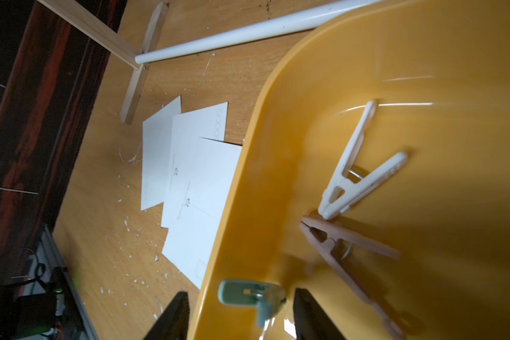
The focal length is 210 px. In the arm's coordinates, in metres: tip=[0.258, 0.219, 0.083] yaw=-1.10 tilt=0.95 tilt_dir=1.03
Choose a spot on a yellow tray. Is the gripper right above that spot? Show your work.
Yellow tray: pixel (434, 57)
Going straight down, the gripper lands at: (271, 292)
Offset right in the picture ~ 0.093 m
Offset up in the picture ~ 0.113 m
Picture right, in the arm's axes = (cos(yaw), sin(yaw)) = (cos(-1.10), sin(-1.10)) = (0.454, -0.891)
Picture up, in the arm's axes = (-sin(yaw), cos(yaw)) = (0.891, 0.454)
Move = offset right * picture right + offset up * picture up = 0.093 * (0.454, -0.891) + 0.113 * (0.891, 0.454) = (0.143, -0.032) m
Goal = tip + move = (0.258, 0.219) + (0.143, -0.032) = (0.401, 0.187) m
Distance to move = sqrt(0.143**2 + (-0.032)**2) = 0.147 m
Lined up (within 0.02 m)? 0.147 >= 0.02, so no
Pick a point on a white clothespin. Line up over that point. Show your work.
White clothespin: pixel (335, 205)
Going straight down, the gripper lands at: (271, 292)
Offset right in the picture ~ 0.033 m
Offset up in the picture ~ 0.049 m
Picture right, in the arm's axes = (cos(yaw), sin(yaw)) = (cos(-1.10), sin(-1.10)) = (0.454, -0.891)
Picture up, in the arm's axes = (-sin(yaw), cos(yaw)) = (0.891, 0.454)
Move = offset right * picture right + offset up * picture up = 0.033 * (0.454, -0.891) + 0.049 * (0.891, 0.454) = (0.059, -0.007) m
Goal = tip + move = (0.258, 0.219) + (0.059, -0.007) = (0.317, 0.212) m
Distance to move = sqrt(0.059**2 + (-0.007)**2) = 0.059 m
Lined up to begin with (within 0.02 m)? 0.059 >= 0.02, so no
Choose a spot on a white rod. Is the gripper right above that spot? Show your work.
White rod: pixel (306, 19)
Going straight down, the gripper lands at: (271, 292)
Offset right in the picture ~ 0.029 m
Offset up in the picture ~ 0.205 m
Picture right, in the arm's axes = (cos(yaw), sin(yaw)) = (cos(-1.10), sin(-1.10)) = (0.454, -0.891)
Picture up, in the arm's axes = (-sin(yaw), cos(yaw)) = (0.891, 0.454)
Move = offset right * picture right + offset up * picture up = 0.029 * (0.454, -0.891) + 0.205 * (0.891, 0.454) = (0.196, 0.067) m
Goal = tip + move = (0.258, 0.219) + (0.196, 0.067) = (0.454, 0.286) m
Distance to move = sqrt(0.196**2 + 0.067**2) = 0.207 m
Lined up (within 0.02 m)? 0.207 >= 0.02, so no
